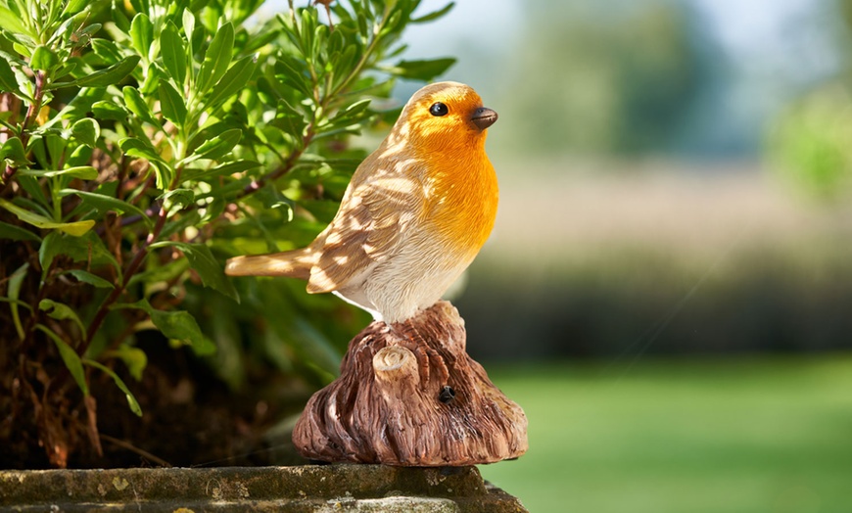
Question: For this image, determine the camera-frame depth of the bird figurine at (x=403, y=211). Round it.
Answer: 22 inches

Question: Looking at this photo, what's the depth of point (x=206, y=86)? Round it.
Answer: 22 inches

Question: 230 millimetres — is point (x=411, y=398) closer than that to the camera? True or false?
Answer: false

